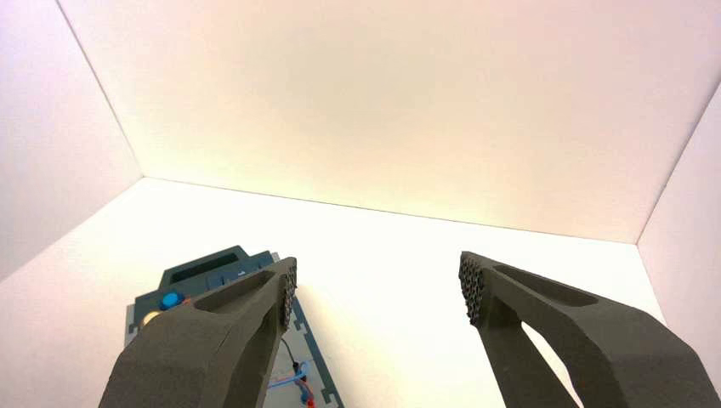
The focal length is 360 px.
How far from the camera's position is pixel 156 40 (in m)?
0.69

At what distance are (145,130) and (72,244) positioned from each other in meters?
0.29

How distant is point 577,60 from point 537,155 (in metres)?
0.15

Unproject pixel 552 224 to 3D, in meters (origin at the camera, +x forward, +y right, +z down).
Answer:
(0.657, 0.360, 0.034)

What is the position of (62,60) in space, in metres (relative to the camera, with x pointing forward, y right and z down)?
(0.732, -0.598, -0.298)

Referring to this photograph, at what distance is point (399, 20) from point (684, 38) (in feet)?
1.19

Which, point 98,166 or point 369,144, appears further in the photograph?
point 98,166

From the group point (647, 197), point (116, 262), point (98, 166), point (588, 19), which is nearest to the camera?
point (588, 19)

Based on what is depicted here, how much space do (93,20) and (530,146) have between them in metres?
0.86

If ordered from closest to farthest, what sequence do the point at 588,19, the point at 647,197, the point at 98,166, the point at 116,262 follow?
the point at 588,19 < the point at 647,197 < the point at 116,262 < the point at 98,166

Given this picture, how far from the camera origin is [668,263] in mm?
517

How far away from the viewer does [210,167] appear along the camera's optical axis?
2.804 ft

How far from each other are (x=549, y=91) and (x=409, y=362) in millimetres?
440

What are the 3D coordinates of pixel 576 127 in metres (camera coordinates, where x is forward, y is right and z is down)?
(0.546, 0.336, -0.120)

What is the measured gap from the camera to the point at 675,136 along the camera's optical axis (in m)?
0.51

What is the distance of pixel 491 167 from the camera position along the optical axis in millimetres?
628

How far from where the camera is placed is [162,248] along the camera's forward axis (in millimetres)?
727

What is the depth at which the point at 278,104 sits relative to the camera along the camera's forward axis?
691 mm

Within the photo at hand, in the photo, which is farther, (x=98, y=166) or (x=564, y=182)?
(x=98, y=166)

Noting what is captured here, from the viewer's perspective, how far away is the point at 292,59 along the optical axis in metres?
0.63

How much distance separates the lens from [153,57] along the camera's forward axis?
28.28 inches

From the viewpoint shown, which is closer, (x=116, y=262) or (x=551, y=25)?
(x=551, y=25)

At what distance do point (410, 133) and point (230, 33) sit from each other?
363mm
